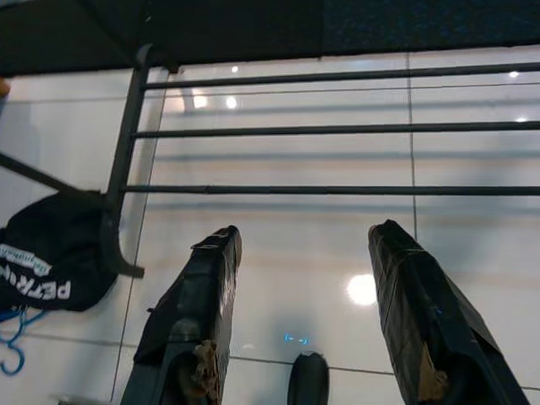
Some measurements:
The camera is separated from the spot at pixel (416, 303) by 2.8 in.
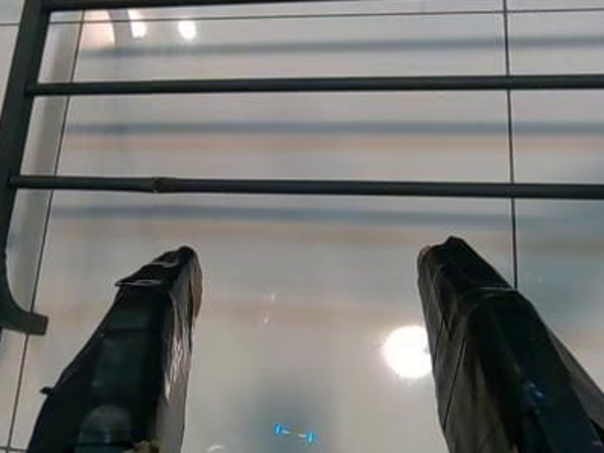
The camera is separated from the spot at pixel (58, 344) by 27.7 in.
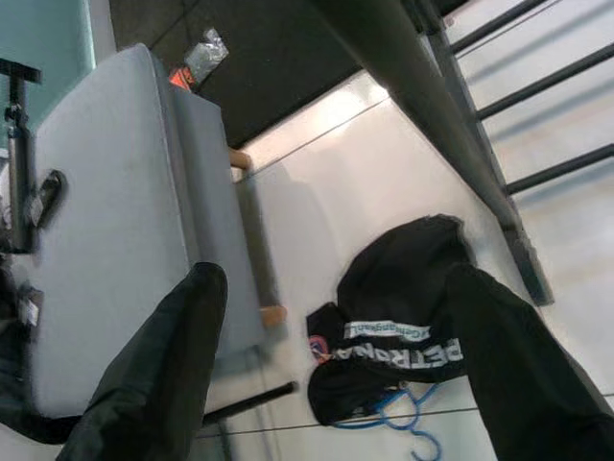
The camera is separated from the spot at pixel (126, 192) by 22.0 in.
